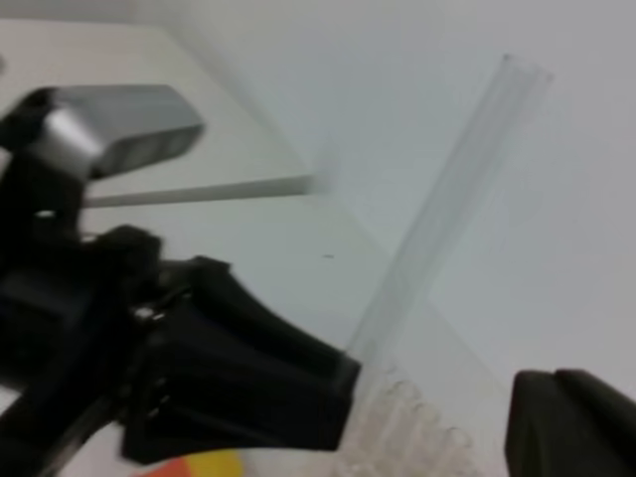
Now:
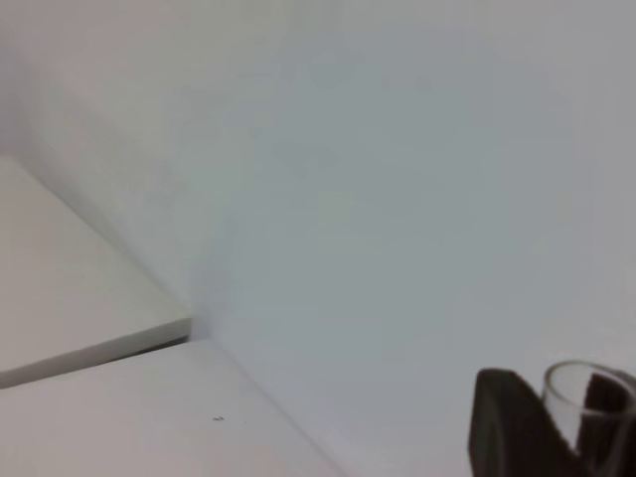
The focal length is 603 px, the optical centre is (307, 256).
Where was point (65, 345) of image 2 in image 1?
[195, 181]
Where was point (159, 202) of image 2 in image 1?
[284, 62]
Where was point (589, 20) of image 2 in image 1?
out of view
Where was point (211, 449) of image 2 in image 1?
[319, 279]
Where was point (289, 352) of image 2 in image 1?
[398, 202]
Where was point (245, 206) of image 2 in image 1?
[369, 57]
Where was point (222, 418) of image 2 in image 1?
[329, 258]
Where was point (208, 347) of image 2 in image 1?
[319, 201]
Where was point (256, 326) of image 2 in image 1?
[368, 179]
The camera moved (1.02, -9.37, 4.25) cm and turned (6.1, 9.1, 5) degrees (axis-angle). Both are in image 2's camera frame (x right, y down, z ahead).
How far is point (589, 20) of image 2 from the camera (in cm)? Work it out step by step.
In image 1: out of view, so can't triangulate
Estimated depth ≈ 37.8 cm
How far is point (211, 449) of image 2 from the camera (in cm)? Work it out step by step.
In image 1: (319, 279)
Lens distortion: small
With the camera's turn undone = (319, 279) rotated by (-6.1, -9.1, -5) degrees = (227, 347)
Disparity in y = 347 - 449 = -102 px
Pixels from centre = 347 - 256 = 91 px
Depth = (focal length × move down - pixels from centre × move ahead) / disparity = (603 × (-9.37) - 91 × 4.25) / (-102) = (-5650.11 - 386.75) / (-102) = -6036.86 / (-102) = 59.2 cm
